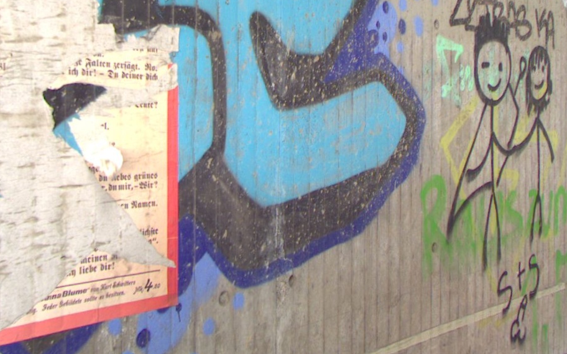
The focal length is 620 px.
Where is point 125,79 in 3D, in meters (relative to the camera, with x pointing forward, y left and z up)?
(1.55, 0.41, 0.24)

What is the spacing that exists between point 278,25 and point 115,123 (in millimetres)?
761

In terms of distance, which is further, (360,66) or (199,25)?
(360,66)

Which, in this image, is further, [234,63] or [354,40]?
[354,40]

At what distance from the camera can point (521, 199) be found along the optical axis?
12.0 ft

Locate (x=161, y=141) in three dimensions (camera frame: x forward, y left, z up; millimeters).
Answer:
(1799, 361, 100)

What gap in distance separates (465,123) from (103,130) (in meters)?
2.17

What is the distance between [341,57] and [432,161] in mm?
782

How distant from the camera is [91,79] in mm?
1612

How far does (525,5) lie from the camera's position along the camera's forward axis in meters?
3.57

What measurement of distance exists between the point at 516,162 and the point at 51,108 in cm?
289

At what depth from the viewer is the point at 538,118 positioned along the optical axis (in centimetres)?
375

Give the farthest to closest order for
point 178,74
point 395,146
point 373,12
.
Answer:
point 395,146 > point 373,12 > point 178,74

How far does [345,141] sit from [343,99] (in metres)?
0.16

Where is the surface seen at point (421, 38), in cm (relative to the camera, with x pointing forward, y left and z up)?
(286, -62, 61)

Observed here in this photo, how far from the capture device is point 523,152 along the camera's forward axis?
363 centimetres

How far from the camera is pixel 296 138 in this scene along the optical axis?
7.33 ft

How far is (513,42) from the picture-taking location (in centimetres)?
345

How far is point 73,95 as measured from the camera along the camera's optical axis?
4.57ft

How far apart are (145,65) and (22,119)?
34 cm

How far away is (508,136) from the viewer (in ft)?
11.5

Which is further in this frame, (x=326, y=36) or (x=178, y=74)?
(x=326, y=36)

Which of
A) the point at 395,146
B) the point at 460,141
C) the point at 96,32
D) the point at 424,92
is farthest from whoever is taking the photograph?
the point at 460,141
